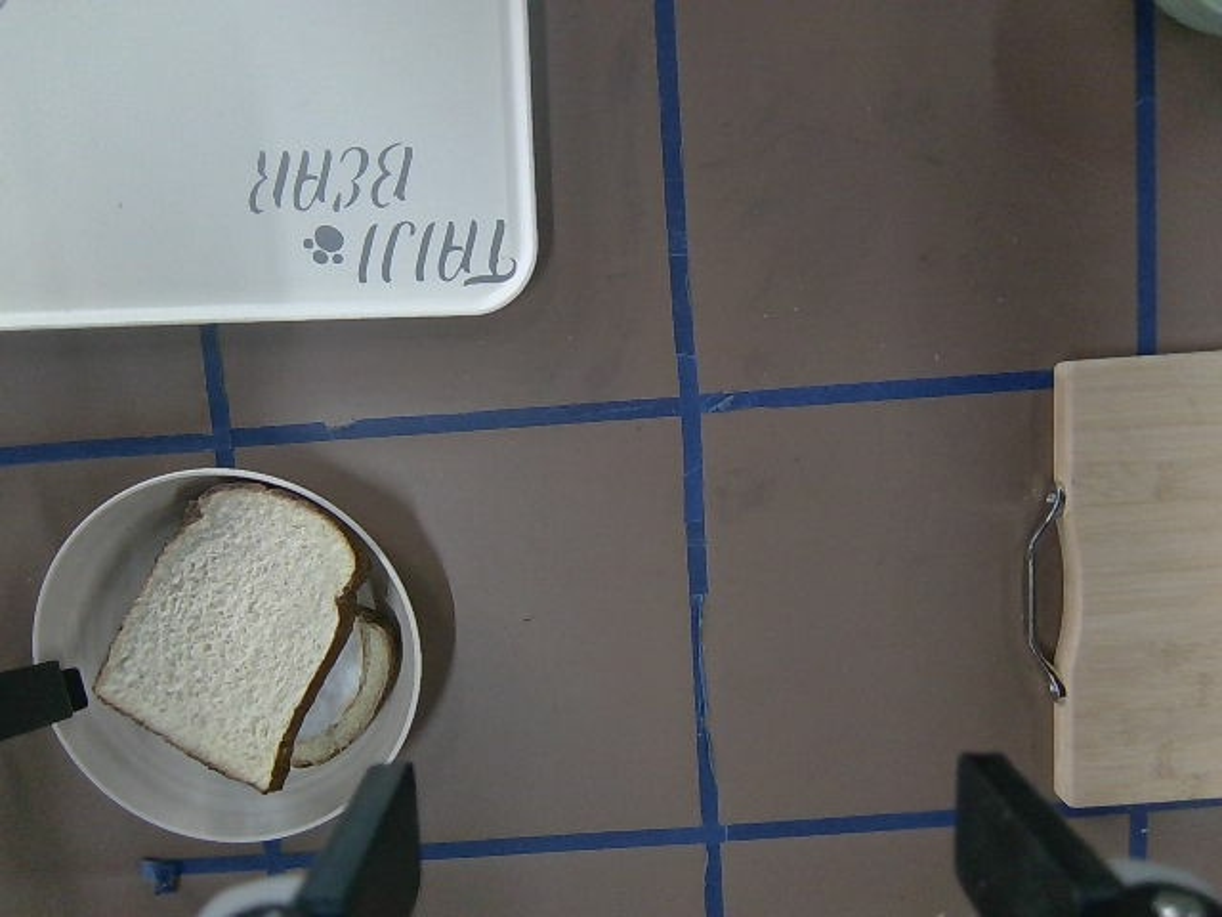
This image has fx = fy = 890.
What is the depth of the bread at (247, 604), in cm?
43.4
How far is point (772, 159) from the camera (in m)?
0.444
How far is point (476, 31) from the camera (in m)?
0.436
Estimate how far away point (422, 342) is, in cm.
45.6
